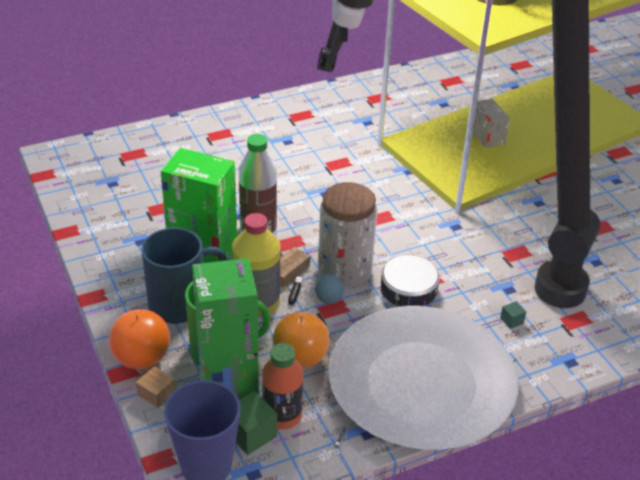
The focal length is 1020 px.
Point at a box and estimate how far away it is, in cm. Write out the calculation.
Position in the image: (490, 123)
Edges: (487, 147), (495, 101)
Apparent size = √((495 − 487)² + (147 − 101)²) = 47 px
Actual size ≈ 8.3 cm
Depth = focal length × actual size ÷ apparent size = 1020 × 8.3 ÷ 47 = 180.1 cm
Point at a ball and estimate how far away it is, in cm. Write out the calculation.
Position in the image: (329, 289)
Edges: (329, 274), (329, 303)
Apparent size = 303 − 274 = 29 px
Actual size ≈ 4.2 cm
Depth = focal length × actual size ÷ apparent size = 1020 × 4.2 ÷ 29 = 147.7 cm
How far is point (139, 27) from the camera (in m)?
3.317
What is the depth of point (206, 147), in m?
1.770
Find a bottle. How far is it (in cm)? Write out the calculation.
Position in the image: (283, 385)
Edges: (262, 386), (302, 386)
Apparent size = 302 − 262 = 40 px
Actual size ≈ 5.0 cm
Depth = focal length × actual size ÷ apparent size = 1020 × 5.0 ÷ 40 = 127.5 cm
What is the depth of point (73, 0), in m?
3.441
